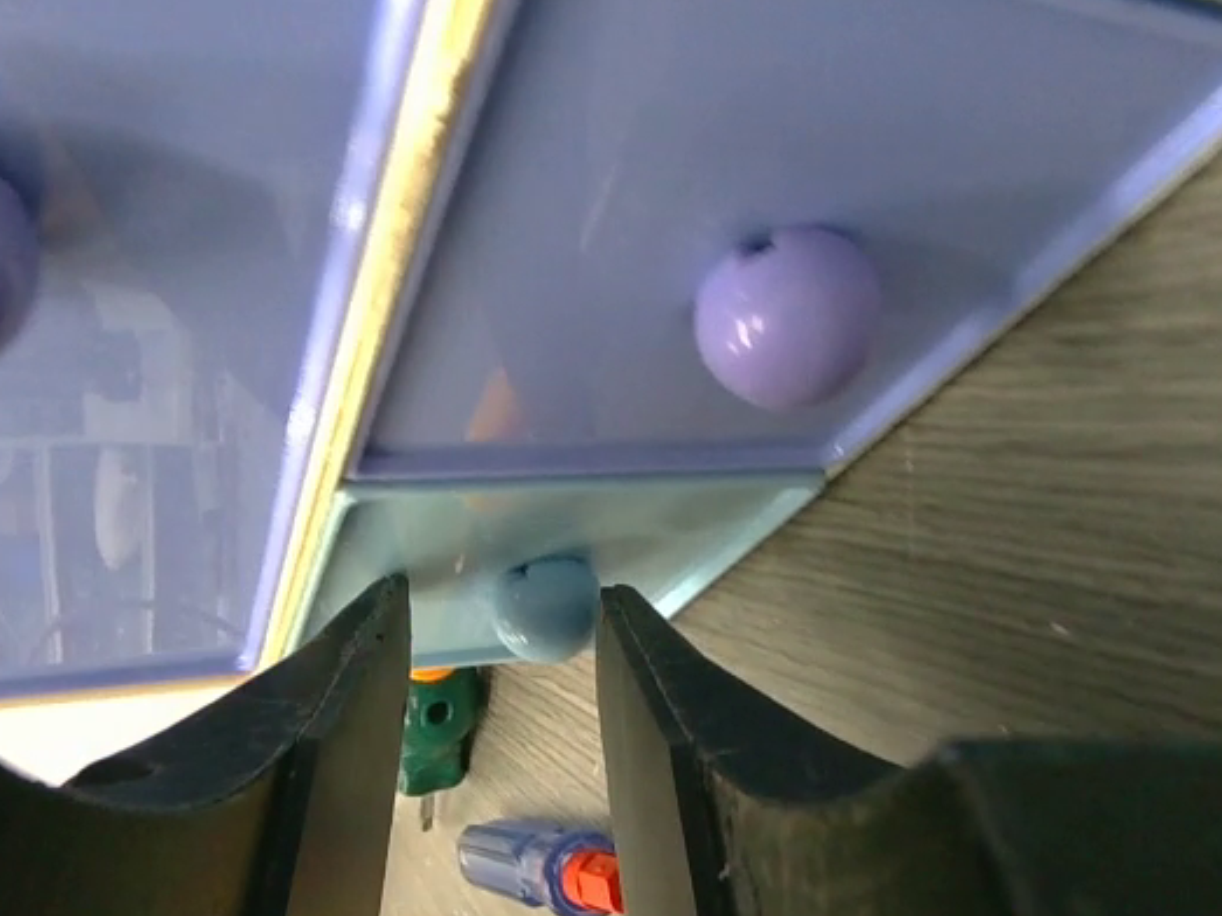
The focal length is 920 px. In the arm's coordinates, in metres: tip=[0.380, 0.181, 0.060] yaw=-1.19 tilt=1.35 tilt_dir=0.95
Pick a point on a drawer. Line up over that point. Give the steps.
Drawer: pixel (709, 92)
Spot straight below the gripper: (499, 599)
Gap right in the picture ≈ 0.082 m
Gap up in the picture ≈ 0.043 m
Picture right, in the arm's axes = (cos(yaw), sin(yaw)) = (cos(-1.19), sin(-1.19)) = (0.372, -0.928)
Picture up, in the arm's axes = (-sin(yaw), cos(yaw)) = (0.928, 0.372)
Move = gap right × picture right + gap up × picture up = 0.082 × (0.372, -0.928) + 0.043 × (0.928, 0.372) = (0.070, -0.060) m
Target = tip + move = (0.380, 0.181) + (0.070, -0.060) = (0.450, 0.121) m
Distance to move = √(0.070² + (-0.060)²) = 0.092 m
Lined up already (within 0.02 m)? 0.092 ≥ 0.02, so no
